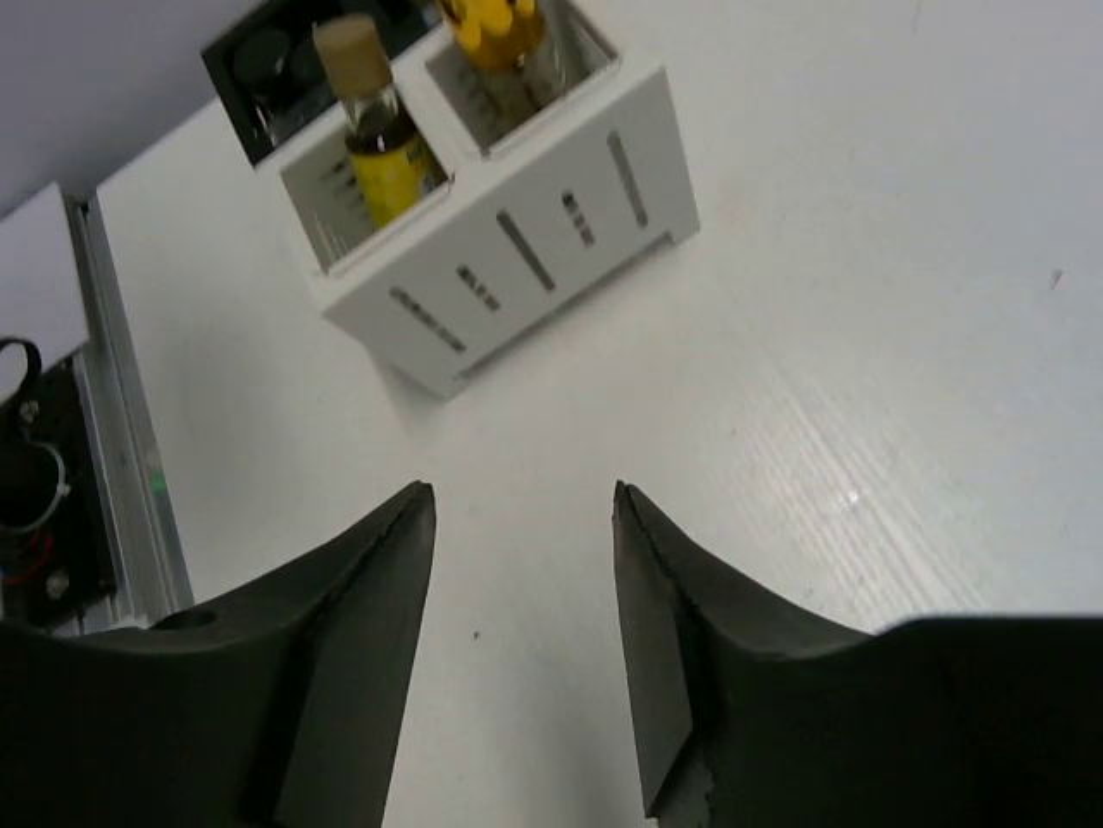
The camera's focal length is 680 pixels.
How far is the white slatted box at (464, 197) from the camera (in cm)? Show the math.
Actual span ≈ 18.4 cm
Edges: (315, 298), (662, 66)
Apparent span = sqrt((662 - 315)^2 + (298 - 66)^2) = 417 px
Distance from the camera = focal length * actual span / apparent span = 680 * 18.4 / 417 = 30.0 cm
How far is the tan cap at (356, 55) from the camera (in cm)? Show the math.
Actual span ≈ 2.6 cm
Edges: (324, 67), (381, 46)
Apparent span = sqrt((381 - 324)^2 + (67 - 46)^2) = 61 px
Distance from the camera = focal length * actual span / apparent span = 680 * 2.6 / 61 = 29.0 cm
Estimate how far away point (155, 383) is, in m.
0.512
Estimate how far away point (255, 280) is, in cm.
50.8
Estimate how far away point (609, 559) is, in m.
0.365
